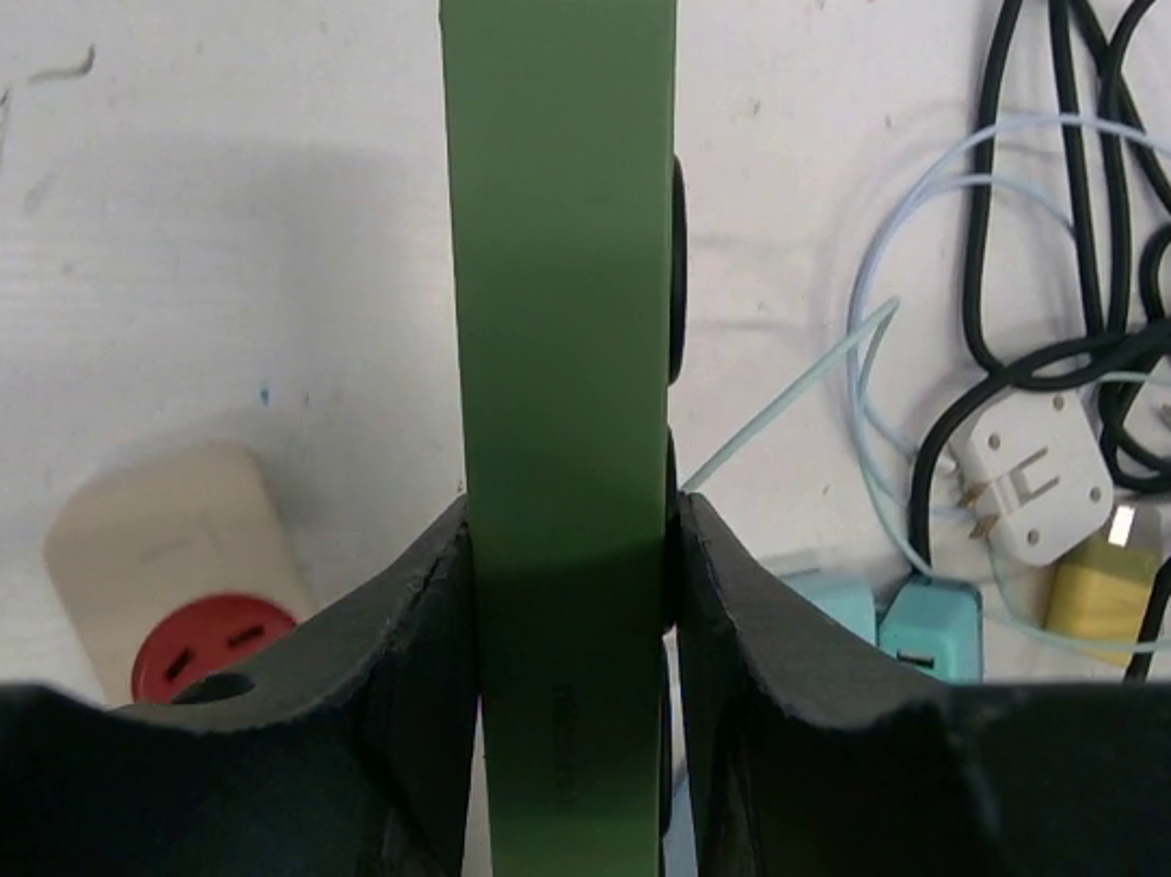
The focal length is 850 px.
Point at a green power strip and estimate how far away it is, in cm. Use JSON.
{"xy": [560, 3], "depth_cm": 9.6}
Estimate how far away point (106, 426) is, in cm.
20.5
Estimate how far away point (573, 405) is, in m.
0.113
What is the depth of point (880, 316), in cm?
31.0
